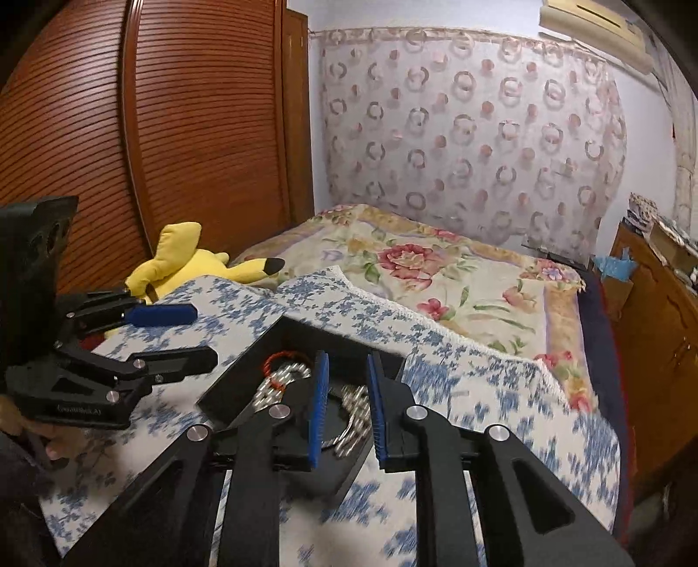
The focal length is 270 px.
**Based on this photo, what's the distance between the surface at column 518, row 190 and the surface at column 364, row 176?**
roughly 45.9in

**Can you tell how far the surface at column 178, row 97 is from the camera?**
roughly 22.6in

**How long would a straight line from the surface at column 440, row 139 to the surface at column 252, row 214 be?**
roughly 53.2in

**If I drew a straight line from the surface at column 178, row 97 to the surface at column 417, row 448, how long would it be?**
roughly 40.8in

